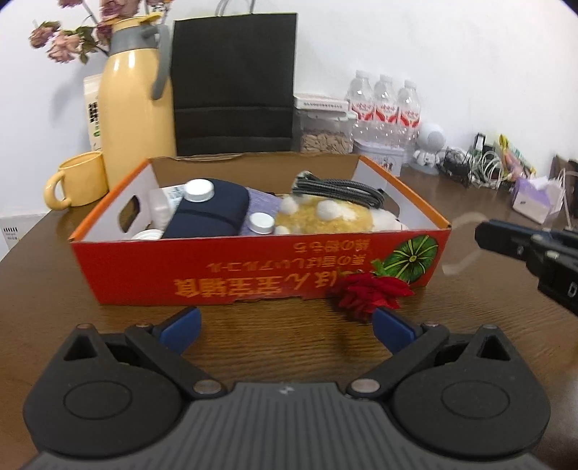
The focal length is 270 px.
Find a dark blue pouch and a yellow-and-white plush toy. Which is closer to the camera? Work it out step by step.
Dark blue pouch: at (210, 213), depth ≈ 24.7 cm
Yellow-and-white plush toy: at (325, 217), depth ≈ 21.6 cm
Comparison: 21.6 < 24.7
Closer: yellow-and-white plush toy
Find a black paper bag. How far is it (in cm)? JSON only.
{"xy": [235, 83], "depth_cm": 45.4}
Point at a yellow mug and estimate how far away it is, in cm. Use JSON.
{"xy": [78, 181], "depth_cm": 35.0}
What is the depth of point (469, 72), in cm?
51.7
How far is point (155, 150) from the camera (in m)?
0.387
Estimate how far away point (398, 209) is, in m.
0.294
